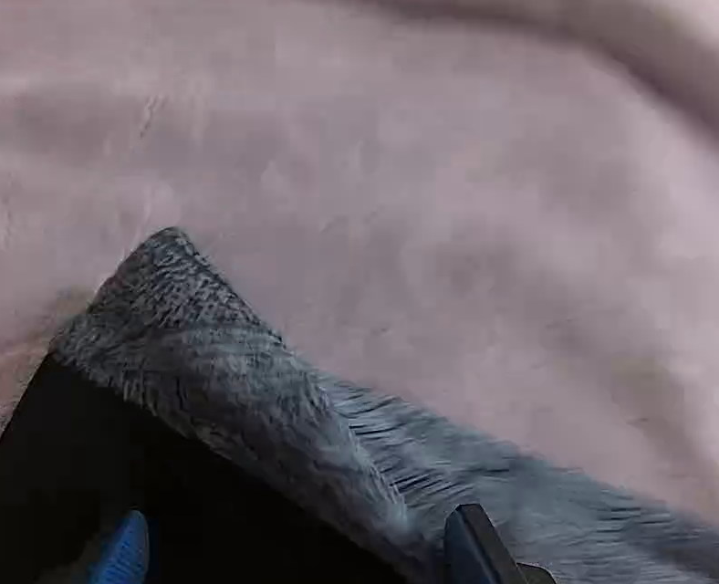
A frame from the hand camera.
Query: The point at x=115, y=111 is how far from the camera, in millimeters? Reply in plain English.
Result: The point at x=115, y=111 has a depth from the camera of 164 mm.
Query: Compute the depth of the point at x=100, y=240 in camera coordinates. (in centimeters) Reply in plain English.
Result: The distance between the lens and the point at x=100, y=240 is 14.0 cm.
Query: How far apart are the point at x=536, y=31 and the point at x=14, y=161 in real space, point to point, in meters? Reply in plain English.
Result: The distance separating the point at x=536, y=31 and the point at x=14, y=161 is roughly 0.230 m.
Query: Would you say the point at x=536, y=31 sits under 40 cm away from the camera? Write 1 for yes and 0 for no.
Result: 1
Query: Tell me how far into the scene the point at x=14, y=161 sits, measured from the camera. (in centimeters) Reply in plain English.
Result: From where the picture was taken, the point at x=14, y=161 is about 14.6 cm away.
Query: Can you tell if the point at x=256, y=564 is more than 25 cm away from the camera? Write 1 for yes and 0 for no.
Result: 0
